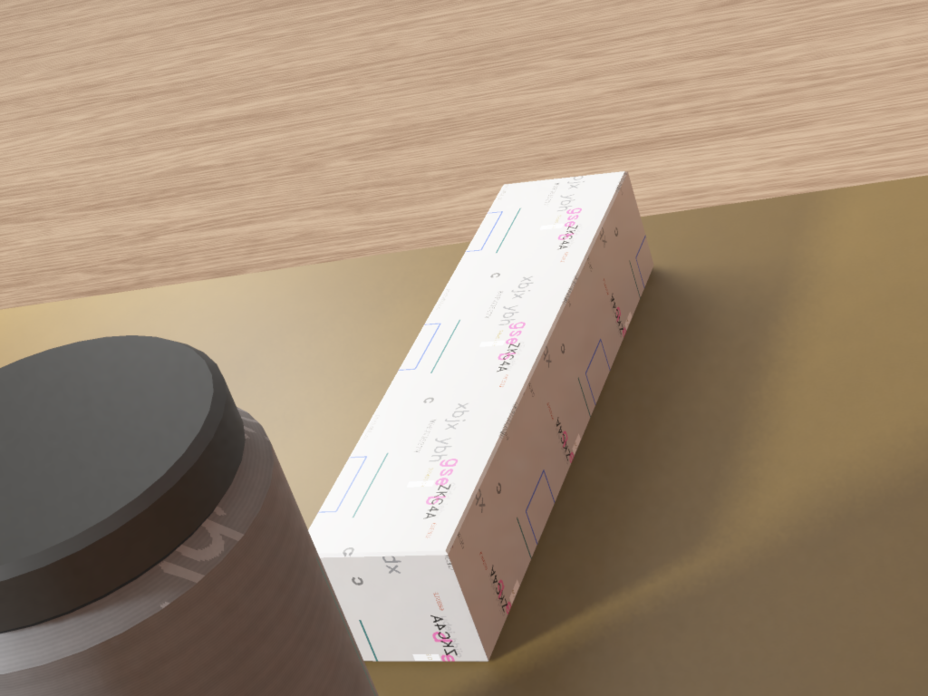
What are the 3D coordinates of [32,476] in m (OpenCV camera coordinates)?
(-0.084, 0.025, 0.367)

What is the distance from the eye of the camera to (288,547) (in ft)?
1.25

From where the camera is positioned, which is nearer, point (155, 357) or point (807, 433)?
point (155, 357)

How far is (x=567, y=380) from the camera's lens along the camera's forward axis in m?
0.58

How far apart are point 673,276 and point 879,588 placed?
188 millimetres

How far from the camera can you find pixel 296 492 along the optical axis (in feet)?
1.99

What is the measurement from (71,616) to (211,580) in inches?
1.06

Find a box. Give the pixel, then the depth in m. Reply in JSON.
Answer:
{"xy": [484, 422], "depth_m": 0.536}

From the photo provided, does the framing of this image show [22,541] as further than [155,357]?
No

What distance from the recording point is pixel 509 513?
52.9 cm

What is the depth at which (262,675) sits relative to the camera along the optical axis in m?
0.37

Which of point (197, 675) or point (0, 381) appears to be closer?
point (197, 675)

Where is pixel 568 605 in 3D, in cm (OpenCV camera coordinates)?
(2.9, 7.2, 52.0)

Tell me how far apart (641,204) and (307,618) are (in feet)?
5.74

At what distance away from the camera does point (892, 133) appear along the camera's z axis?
207.4 centimetres

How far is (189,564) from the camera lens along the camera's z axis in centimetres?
35.7

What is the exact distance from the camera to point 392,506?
0.52 meters

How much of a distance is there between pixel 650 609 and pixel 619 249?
0.520ft
